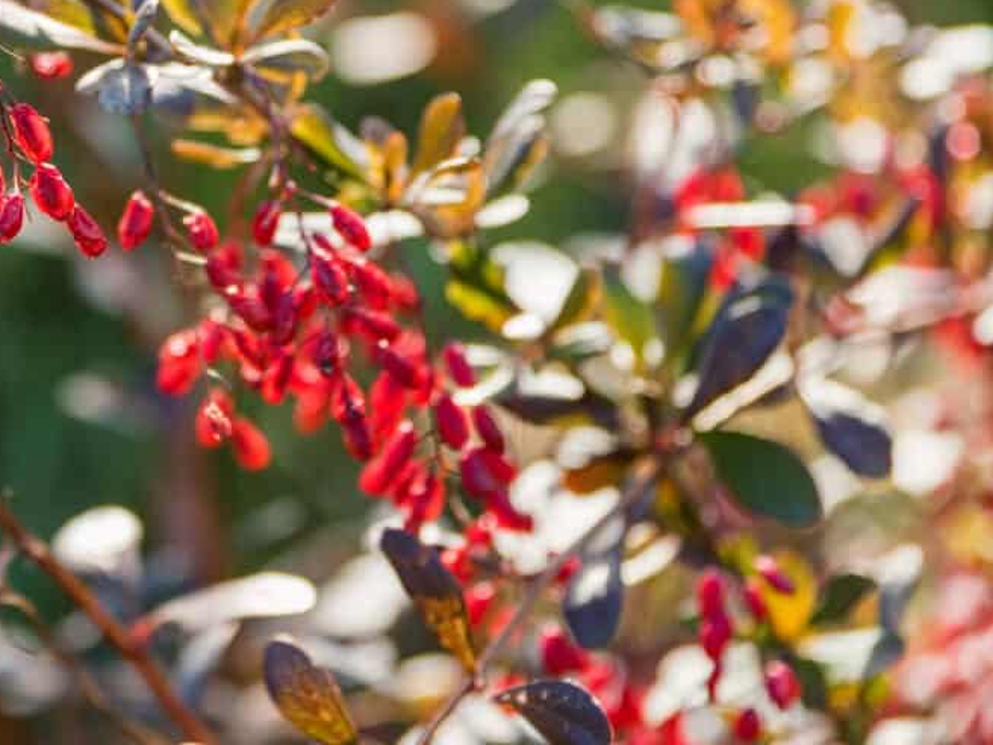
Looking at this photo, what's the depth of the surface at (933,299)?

18.9 in

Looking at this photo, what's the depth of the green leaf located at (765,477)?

16.9 in

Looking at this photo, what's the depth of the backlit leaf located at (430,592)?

15.3 in

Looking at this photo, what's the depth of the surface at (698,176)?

19.7 in

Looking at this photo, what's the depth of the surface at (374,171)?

16.4 in

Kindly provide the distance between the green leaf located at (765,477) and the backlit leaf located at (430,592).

2.9 in

